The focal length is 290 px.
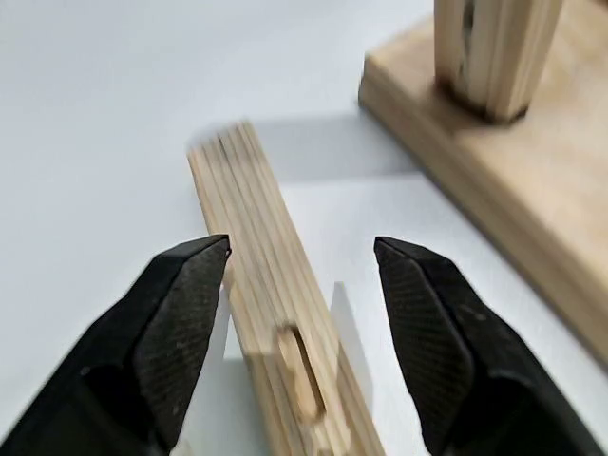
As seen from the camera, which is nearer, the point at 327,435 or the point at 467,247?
the point at 327,435

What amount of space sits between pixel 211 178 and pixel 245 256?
0.047 m

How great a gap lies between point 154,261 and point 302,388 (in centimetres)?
6.9

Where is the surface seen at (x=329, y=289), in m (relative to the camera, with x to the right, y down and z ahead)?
(0.013, 0.025, 0.135)

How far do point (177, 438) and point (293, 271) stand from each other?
6.9cm

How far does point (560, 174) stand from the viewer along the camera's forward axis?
117mm

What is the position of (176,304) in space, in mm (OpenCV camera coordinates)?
(-28, 15, 64)

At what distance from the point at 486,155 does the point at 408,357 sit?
9.8 centimetres

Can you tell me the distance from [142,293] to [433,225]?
128 millimetres

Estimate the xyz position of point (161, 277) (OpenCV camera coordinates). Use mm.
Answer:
(-32, 9, 65)

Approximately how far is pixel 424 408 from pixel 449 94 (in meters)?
0.135

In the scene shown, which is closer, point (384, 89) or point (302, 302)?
point (302, 302)

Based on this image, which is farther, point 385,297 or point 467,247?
point 467,247

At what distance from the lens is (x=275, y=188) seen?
0.138 meters

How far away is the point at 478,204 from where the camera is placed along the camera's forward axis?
0.442ft

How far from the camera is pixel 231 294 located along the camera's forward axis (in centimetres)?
12.1

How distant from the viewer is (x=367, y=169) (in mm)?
159

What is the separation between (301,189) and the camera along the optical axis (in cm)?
15.9

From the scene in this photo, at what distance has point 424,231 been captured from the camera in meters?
0.140

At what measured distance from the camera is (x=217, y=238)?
0.301 feet

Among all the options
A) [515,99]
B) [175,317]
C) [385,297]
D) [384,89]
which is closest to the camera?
[175,317]

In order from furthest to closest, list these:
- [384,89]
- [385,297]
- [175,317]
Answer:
[384,89]
[385,297]
[175,317]

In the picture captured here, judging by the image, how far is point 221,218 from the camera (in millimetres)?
135
